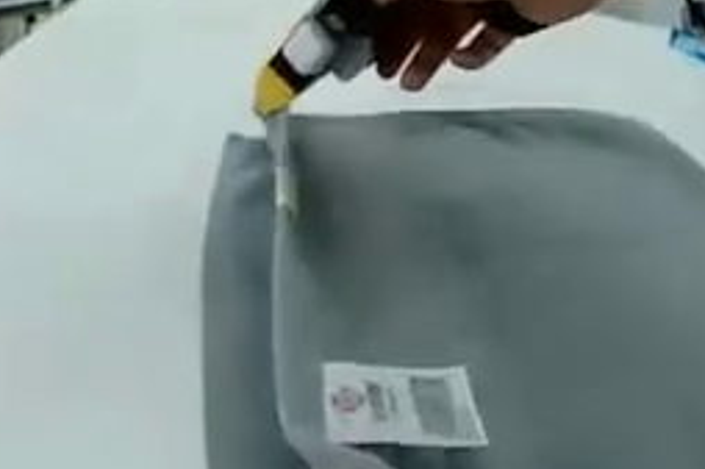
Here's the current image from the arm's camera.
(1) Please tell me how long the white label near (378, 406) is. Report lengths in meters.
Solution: My estimate is 0.054 m.
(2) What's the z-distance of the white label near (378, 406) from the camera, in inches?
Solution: The white label near (378, 406) sits about 7.9 in away.
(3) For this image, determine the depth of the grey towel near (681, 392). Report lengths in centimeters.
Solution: 23.4 cm, roughly.
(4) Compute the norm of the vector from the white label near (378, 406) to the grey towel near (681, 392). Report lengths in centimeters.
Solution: Estimated: 13.1 cm.
